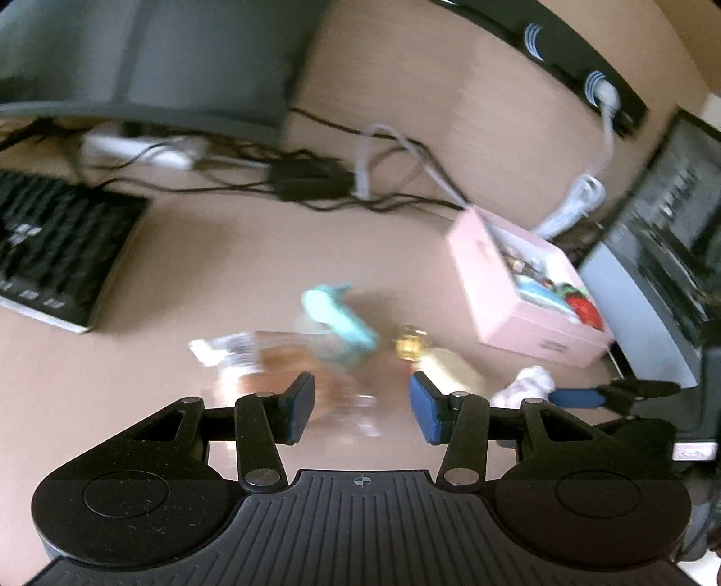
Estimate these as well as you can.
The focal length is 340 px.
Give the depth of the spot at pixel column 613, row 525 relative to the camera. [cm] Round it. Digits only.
4
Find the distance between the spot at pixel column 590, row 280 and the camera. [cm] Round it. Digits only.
49
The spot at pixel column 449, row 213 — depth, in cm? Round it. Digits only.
52
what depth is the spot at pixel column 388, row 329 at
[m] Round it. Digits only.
0.31
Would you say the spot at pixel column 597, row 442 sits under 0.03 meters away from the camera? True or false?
false
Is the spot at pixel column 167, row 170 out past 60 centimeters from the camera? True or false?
false
